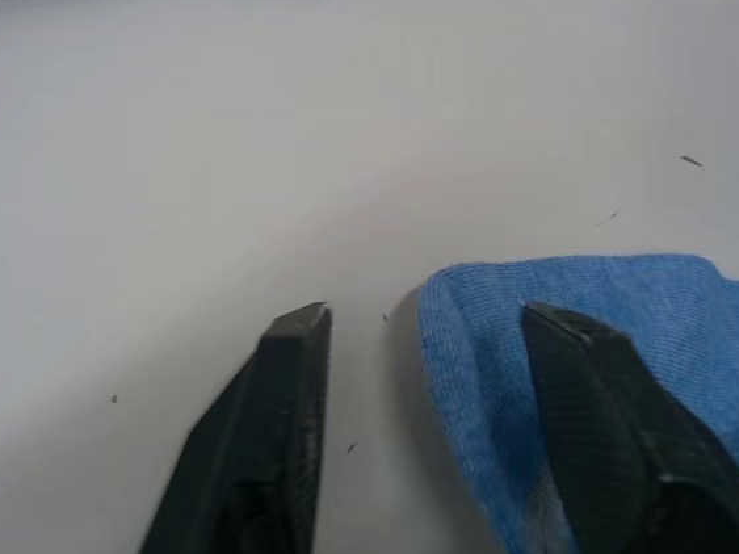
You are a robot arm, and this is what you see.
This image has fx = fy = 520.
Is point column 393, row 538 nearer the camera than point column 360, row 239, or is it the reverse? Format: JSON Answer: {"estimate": "point column 393, row 538"}
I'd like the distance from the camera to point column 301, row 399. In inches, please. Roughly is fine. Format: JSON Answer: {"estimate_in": 3}
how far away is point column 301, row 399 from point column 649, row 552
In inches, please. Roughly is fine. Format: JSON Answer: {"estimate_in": 2}
